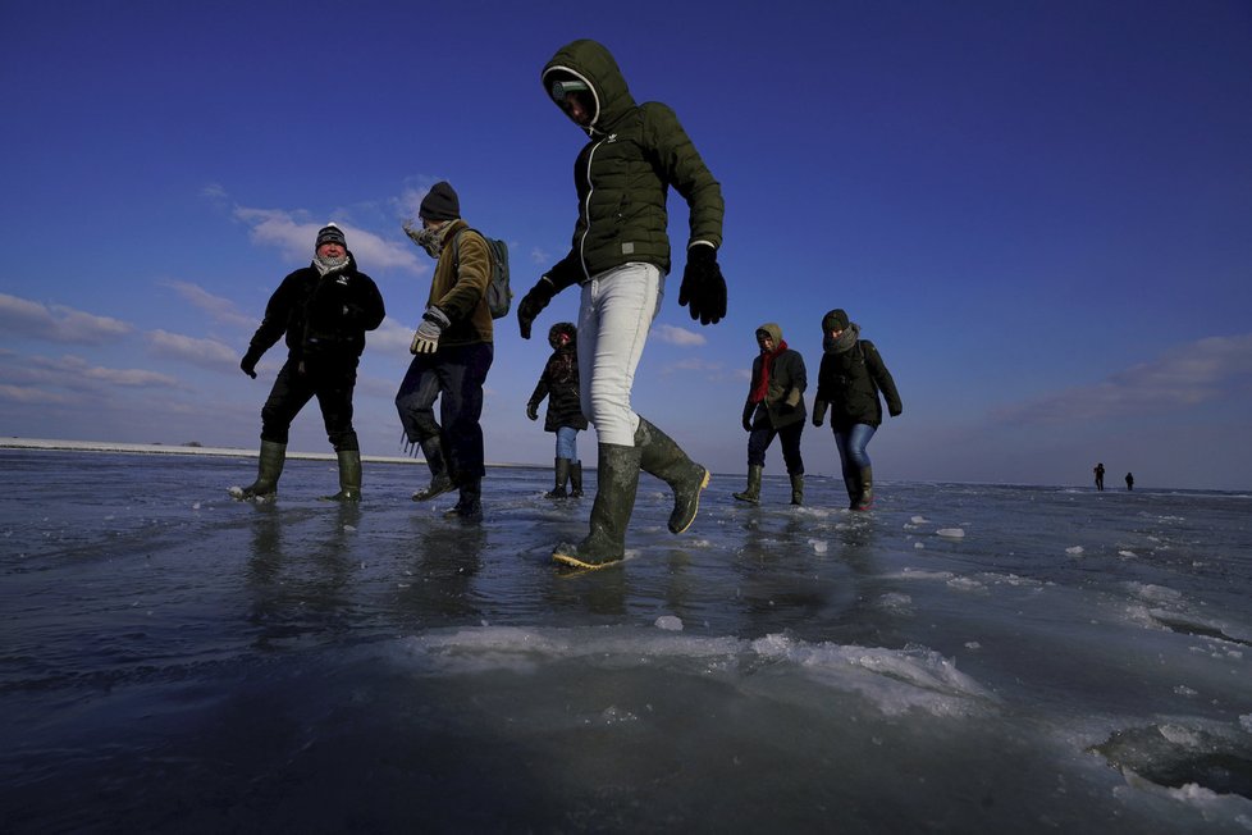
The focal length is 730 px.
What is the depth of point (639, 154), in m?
2.489
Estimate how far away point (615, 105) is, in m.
2.507
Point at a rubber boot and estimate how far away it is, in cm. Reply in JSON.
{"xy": [607, 511], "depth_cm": 232.2}
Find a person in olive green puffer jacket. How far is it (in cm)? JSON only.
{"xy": [629, 282], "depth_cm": 241.5}
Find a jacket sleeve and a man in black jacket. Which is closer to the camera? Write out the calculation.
Jacket sleeve: pixel (686, 174), depth ≈ 244.6 cm
Man in black jacket: pixel (315, 359), depth ≈ 404.6 cm
Compare the depths: 244.6 < 404.6
Answer: jacket sleeve
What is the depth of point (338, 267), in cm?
413.7
